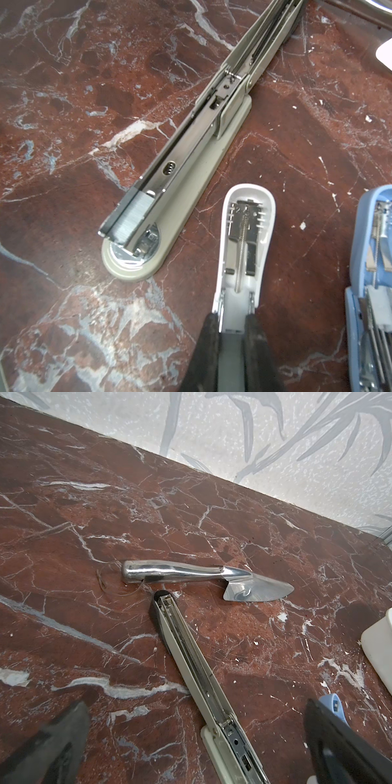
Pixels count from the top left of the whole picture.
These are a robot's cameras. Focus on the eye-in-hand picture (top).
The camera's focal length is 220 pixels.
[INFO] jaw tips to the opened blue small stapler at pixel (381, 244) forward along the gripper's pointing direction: 4.0 cm
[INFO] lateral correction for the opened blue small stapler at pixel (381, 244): right
